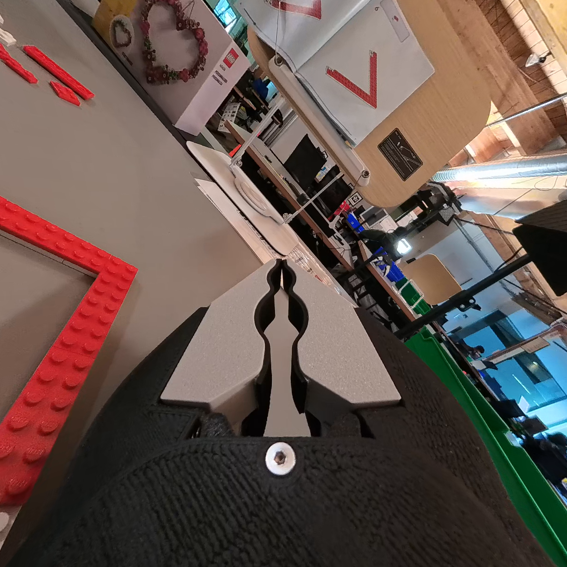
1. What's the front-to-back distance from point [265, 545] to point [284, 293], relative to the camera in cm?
28.1 centimeters
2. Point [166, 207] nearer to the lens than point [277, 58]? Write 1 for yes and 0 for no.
1
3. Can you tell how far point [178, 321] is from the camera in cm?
16.7 centimeters
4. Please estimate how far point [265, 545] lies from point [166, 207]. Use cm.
25.0 centimeters
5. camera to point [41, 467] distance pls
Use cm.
8.1 centimeters
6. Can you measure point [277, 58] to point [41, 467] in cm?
44.6 centimeters
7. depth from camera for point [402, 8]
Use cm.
34.7 centimeters
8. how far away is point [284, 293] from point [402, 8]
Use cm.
42.2 centimeters
